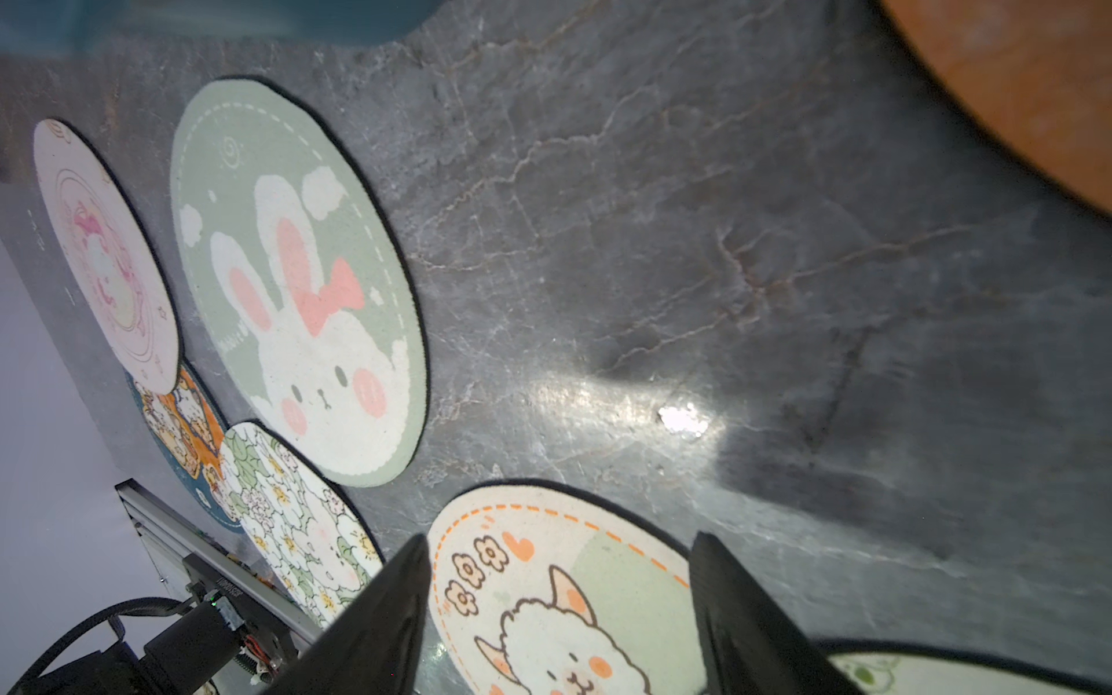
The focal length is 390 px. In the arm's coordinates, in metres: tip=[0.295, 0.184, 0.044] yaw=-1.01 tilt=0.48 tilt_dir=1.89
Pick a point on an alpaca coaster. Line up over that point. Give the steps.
Alpaca coaster: at (541, 601)
Going straight down, the gripper lands at: (607, 477)
Gap right in the image ≈ -0.025 m
Gap up in the image ≈ -0.066 m
Image right, in the arm's axes = (cos(yaw), sin(yaw)) = (cos(-1.01), sin(-1.01)) = (0.532, -0.847)
Image up, in the arm's axes = (-sin(yaw), cos(yaw)) = (0.847, 0.532)
Move = gap right × image right + gap up × image up = -0.025 × (0.532, -0.847) + (-0.066) × (0.847, 0.532) = (-0.069, -0.014) m
Goal = tip + move = (0.295, 0.184) + (-0.069, -0.014) = (0.226, 0.170) m
Length of the move = √((-0.069)² + (-0.014)²) = 0.070 m
Lined up already (within 0.02 m)? 0.070 ≥ 0.02, so no
